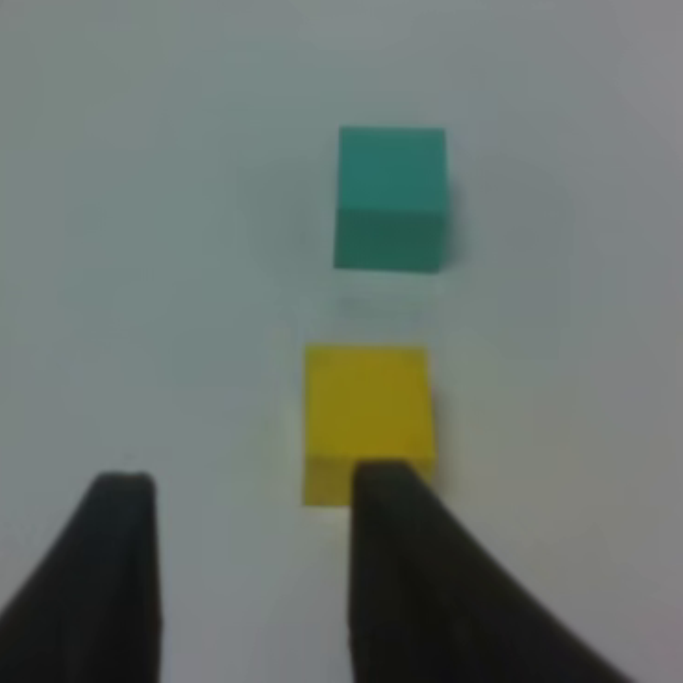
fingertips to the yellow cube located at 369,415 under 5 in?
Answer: no
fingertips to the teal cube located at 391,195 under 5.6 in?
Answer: no
